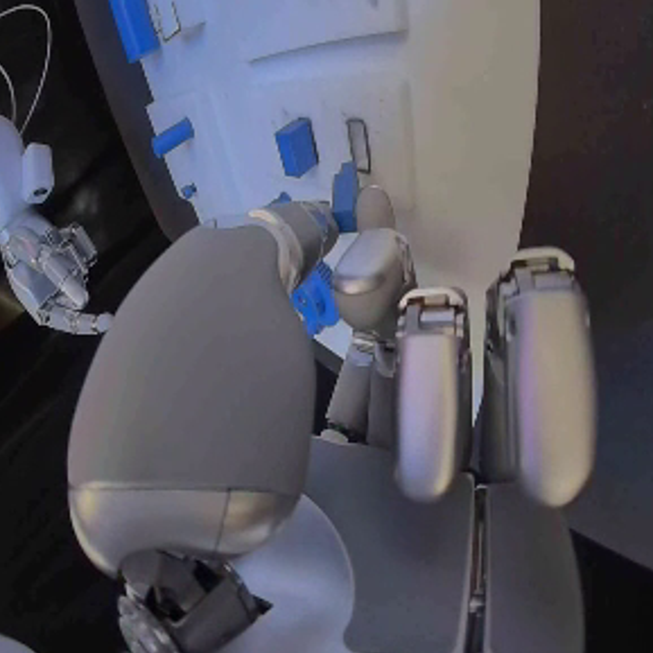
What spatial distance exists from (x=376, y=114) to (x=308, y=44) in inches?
1.72

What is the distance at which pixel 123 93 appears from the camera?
1.145ft

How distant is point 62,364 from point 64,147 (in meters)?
0.665

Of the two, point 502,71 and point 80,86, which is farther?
point 80,86

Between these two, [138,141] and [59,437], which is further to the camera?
[59,437]

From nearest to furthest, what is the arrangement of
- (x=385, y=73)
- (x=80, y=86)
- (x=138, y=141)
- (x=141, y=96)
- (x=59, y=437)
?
1. (x=385, y=73)
2. (x=141, y=96)
3. (x=138, y=141)
4. (x=80, y=86)
5. (x=59, y=437)

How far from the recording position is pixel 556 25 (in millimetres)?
64

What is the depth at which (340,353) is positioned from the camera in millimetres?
306

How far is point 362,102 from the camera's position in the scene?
0.405 ft

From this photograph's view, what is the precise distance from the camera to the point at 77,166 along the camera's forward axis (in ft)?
2.195

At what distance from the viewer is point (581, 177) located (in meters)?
0.089

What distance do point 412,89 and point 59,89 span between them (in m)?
0.908

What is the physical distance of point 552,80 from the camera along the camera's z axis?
0.248ft

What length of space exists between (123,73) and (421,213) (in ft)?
1.453

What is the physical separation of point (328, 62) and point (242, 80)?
0.079 metres

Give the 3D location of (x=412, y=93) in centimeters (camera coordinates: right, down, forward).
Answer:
(3.7, -7.7, 11.1)

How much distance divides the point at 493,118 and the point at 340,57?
0.074 metres

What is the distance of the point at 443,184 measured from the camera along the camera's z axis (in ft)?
0.423

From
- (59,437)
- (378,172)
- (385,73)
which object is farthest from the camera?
(59,437)

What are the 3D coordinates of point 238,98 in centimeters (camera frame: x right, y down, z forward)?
(-6.2, -12.8, 18.6)

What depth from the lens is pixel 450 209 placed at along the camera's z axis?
0.135 meters

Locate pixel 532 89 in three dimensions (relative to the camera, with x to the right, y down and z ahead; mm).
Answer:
(75, -64, 81)

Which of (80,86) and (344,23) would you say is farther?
(80,86)
